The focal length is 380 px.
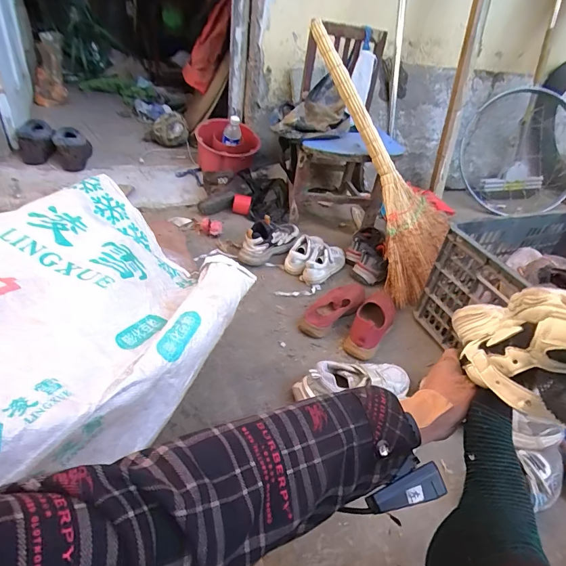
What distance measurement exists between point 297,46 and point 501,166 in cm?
103.7

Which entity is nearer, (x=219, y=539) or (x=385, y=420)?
(x=219, y=539)

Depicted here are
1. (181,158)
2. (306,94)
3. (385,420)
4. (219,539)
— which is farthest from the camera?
(181,158)

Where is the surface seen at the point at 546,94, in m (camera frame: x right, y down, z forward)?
(1.097, -0.785, 1.595)

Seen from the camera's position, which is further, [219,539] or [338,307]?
[338,307]

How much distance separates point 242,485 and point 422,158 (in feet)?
5.535

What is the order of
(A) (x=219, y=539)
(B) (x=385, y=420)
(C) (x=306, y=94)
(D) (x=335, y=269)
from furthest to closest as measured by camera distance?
(C) (x=306, y=94), (D) (x=335, y=269), (B) (x=385, y=420), (A) (x=219, y=539)

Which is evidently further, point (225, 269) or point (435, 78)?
point (435, 78)

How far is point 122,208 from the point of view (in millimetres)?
719

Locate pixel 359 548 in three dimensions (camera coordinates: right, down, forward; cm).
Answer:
(11.5, 40.3, 58.1)

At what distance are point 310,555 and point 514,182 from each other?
1.761 meters

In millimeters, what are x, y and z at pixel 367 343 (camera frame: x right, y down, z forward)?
(191, 138, 871)

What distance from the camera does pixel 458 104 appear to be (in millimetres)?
1421

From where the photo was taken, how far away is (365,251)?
3.570 ft

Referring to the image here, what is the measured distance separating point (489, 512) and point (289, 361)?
545 millimetres

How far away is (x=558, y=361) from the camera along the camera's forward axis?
305mm

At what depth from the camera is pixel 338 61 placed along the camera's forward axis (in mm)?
1036

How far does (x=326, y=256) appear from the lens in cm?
110.8

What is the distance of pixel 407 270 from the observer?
3.466 ft

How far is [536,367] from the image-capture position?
12.92 inches

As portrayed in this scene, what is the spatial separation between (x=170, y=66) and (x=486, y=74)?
1.630m

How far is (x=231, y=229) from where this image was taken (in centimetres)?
130.6

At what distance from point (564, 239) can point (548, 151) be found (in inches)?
36.08
